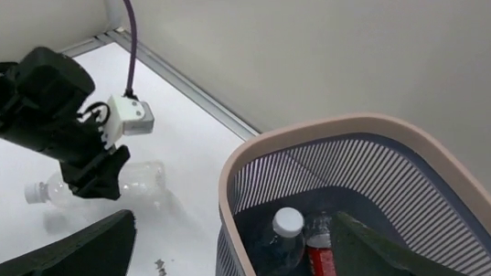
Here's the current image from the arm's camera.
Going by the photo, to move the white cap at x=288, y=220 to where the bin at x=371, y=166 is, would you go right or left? right
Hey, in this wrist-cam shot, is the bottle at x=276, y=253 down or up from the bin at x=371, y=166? down
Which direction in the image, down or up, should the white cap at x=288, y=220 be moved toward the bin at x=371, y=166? up
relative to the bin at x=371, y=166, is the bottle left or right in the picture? left
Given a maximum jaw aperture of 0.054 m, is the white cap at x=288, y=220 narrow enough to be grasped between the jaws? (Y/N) Y
